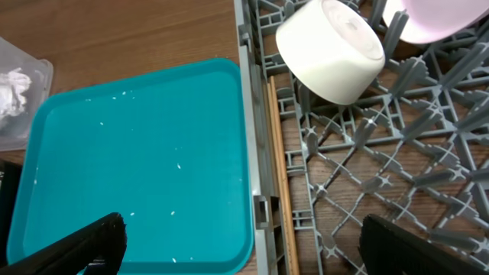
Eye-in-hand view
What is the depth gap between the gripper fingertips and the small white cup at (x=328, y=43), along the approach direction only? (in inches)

6.4 inches

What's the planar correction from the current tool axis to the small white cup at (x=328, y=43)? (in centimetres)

7.6 centimetres to the right / 5.6 centimetres up

